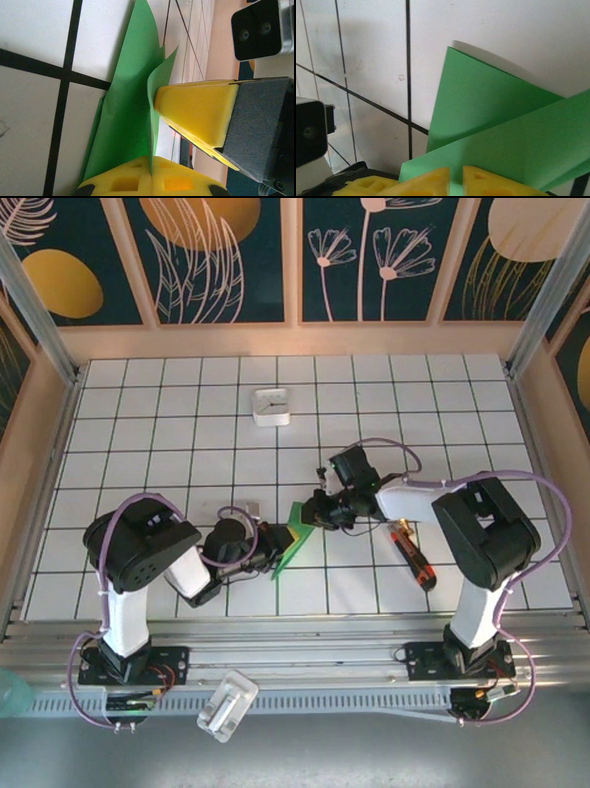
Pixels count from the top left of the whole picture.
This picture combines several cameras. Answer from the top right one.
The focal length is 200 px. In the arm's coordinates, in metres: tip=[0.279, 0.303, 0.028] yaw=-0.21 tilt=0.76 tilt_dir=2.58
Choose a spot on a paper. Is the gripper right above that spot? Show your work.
Paper: at (493, 100)
Where the gripper would land: (456, 177)
Offset right in the picture: about 0.011 m
Offset up in the picture: about 0.035 m
Picture right, in the arm's axes = (cos(yaw), sin(yaw)) = (cos(-0.21), sin(-0.21)) = (0.978, -0.208)
Picture up, in the arm's axes = (-sin(yaw), cos(yaw)) = (0.208, 0.978)
Move = offset right * picture right + offset up * picture up = 0.011 * (0.978, -0.208) + 0.035 * (0.208, 0.978) = (0.018, 0.032) m
New position = tip + move = (0.279, 0.303) + (0.018, 0.032) = (0.297, 0.335) m
Distance to move = sqrt(0.018^2 + 0.032^2) = 0.037 m
Lined up (within 0.02 m)? 0.037 >= 0.02, so no
